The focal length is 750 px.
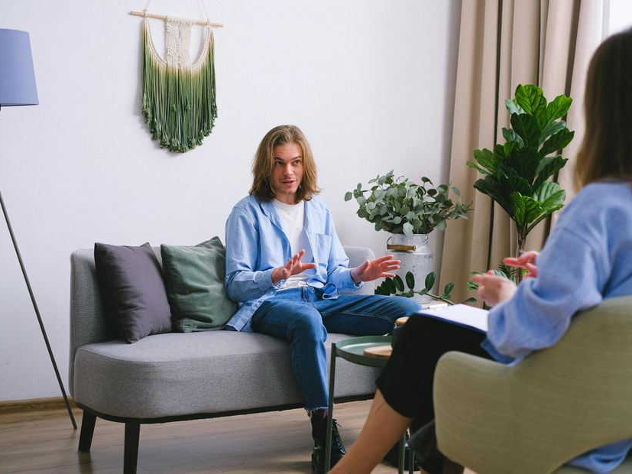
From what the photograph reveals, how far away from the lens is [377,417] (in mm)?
1565

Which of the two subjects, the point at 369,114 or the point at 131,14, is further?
the point at 369,114

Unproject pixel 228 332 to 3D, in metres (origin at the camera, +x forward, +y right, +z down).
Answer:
(2.64, -0.31, 0.33)

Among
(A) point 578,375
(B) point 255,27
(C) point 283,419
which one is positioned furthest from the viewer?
(B) point 255,27

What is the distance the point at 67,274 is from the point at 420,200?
1689 mm

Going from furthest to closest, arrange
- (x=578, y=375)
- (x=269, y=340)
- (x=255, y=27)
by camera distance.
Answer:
1. (x=255, y=27)
2. (x=269, y=340)
3. (x=578, y=375)

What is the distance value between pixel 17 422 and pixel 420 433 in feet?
7.06

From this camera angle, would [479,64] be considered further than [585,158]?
Yes

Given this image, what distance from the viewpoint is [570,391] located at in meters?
1.17

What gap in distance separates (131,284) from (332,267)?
0.84 metres

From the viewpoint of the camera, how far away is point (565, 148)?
3.58 metres

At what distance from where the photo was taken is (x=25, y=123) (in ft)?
10.4

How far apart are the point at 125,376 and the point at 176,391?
0.53ft

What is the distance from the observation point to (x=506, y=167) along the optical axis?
3367mm

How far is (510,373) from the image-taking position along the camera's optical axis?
1.23 metres

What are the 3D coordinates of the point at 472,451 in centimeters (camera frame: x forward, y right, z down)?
(127, 27, 36)

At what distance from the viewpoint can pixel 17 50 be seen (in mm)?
2696

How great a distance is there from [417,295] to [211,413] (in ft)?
5.38

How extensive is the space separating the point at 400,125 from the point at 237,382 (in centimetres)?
218

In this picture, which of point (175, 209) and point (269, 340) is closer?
point (269, 340)

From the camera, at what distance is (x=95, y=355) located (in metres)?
2.35

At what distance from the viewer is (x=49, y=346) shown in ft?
9.56

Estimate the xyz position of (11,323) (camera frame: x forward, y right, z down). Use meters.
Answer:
(3.16, -1.28, 0.36)
